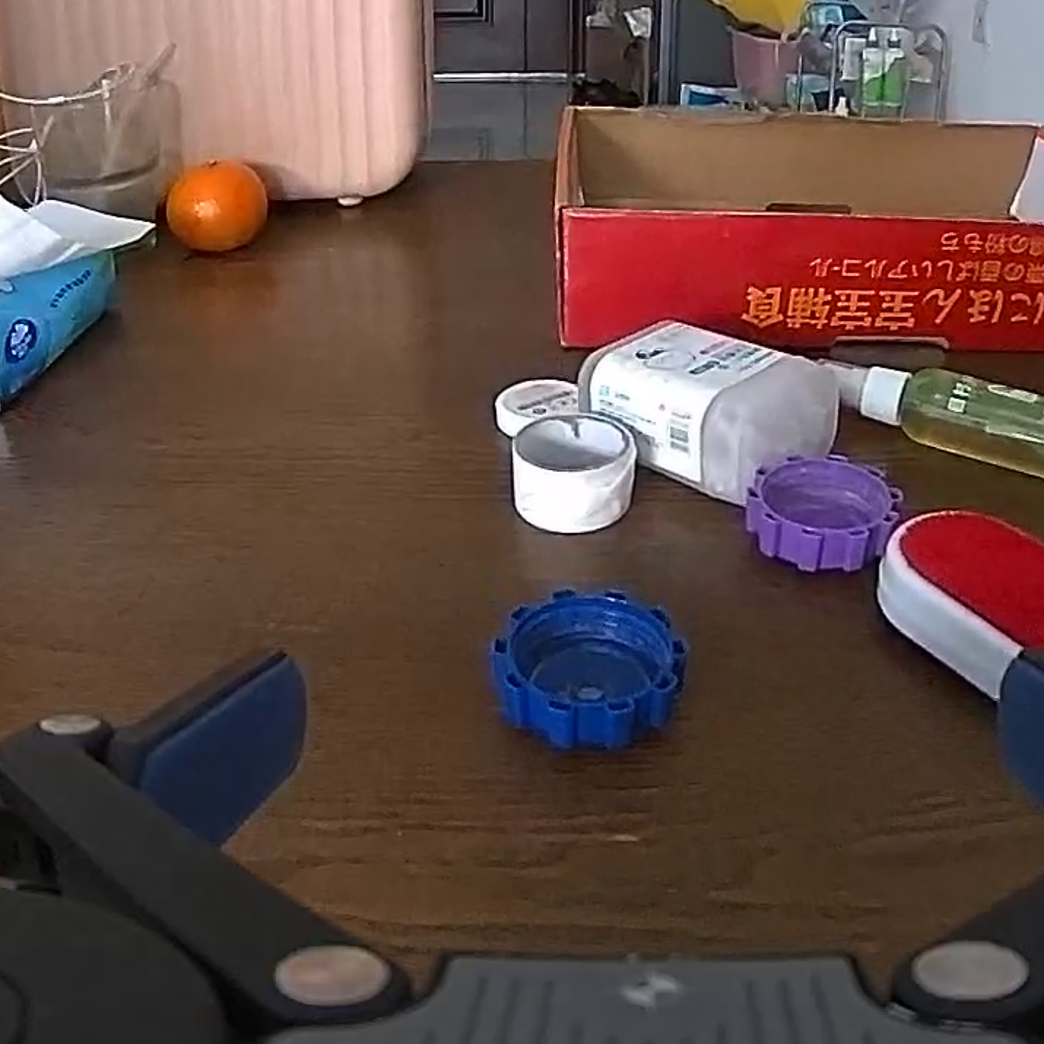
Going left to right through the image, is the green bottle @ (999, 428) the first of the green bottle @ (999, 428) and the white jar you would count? no
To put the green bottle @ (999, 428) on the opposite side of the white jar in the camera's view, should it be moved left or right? left
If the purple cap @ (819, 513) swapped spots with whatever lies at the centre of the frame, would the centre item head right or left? right
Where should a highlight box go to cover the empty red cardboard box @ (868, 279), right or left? right
